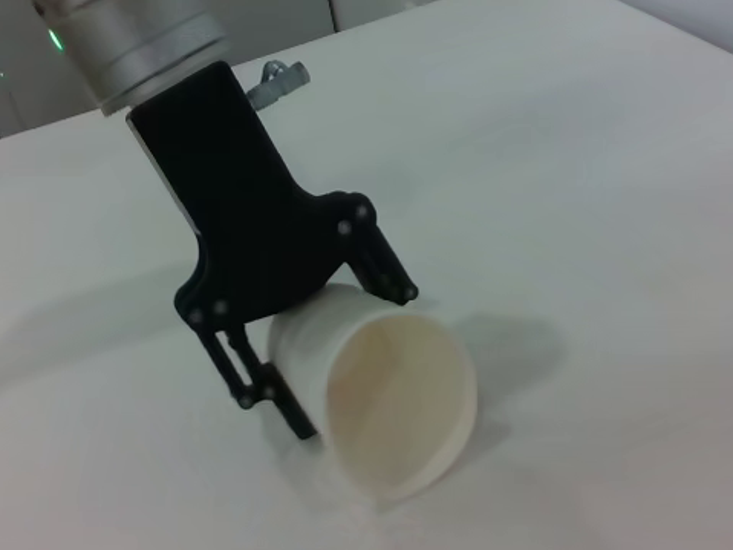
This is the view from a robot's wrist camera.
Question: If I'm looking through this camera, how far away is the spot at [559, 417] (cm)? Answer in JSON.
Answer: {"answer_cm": 40.1}

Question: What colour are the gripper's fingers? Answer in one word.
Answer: Black

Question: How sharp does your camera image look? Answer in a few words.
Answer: Slightly blurry and soft.

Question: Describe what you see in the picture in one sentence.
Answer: A robot arm's two-fingered gripper is around a white cup lying on its side on a pale, smooth surface.

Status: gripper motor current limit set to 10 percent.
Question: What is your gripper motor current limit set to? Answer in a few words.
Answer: 10 percent

